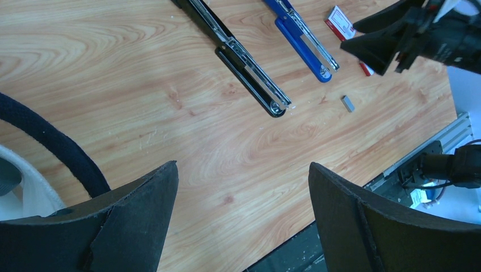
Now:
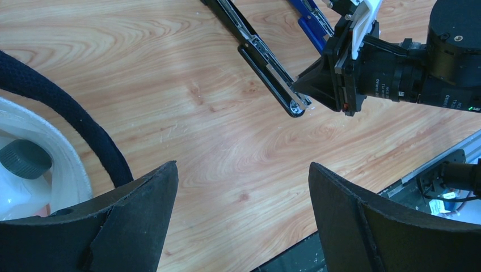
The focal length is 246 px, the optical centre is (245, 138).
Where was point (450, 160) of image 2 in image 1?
[428, 152]
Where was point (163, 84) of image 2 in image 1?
[140, 89]
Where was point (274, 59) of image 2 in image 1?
[252, 61]
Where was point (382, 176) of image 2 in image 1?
[364, 171]
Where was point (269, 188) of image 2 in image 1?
[254, 189]
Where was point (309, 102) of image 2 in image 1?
[289, 102]
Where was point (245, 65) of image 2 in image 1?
[223, 67]
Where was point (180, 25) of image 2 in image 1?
[154, 30]
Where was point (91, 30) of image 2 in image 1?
[60, 37]
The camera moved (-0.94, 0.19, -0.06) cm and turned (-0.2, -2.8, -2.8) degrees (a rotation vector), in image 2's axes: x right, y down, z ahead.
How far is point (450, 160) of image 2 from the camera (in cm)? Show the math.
Match in image 1: (428, 152)
Lens distortion: small
With the camera's turn undone = (428, 152) rotated by (0.2, 2.8, 2.8) degrees = (446, 161)
Shift in x = 446 − 450 = -4 px, too small to triangulate
Depth ≈ 60.4 cm
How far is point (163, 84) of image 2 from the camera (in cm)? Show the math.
Match in image 1: (140, 89)
Lens distortion: small
With the camera's turn undone = (140, 89) rotated by (0.2, 2.8, 2.8) degrees = (156, 84)
Shift in x = 156 − 163 = -7 px, too small to triangulate
Depth ≈ 33.0 cm
